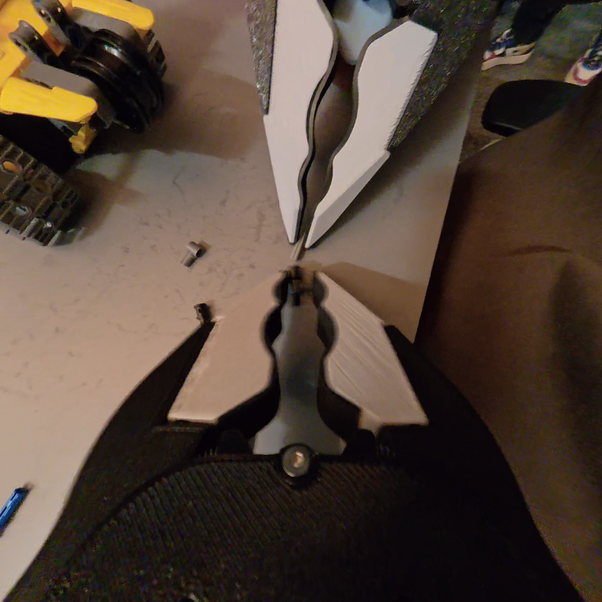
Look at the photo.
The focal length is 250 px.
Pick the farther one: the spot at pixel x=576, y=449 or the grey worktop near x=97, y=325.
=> The grey worktop near x=97, y=325
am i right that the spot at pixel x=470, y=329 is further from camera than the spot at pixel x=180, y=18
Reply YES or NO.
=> NO
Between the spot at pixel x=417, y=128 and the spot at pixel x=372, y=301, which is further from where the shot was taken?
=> The spot at pixel x=417, y=128
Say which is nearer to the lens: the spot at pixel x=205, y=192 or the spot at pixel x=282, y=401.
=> The spot at pixel x=282, y=401
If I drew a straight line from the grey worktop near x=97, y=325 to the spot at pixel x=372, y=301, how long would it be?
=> 6.5 inches
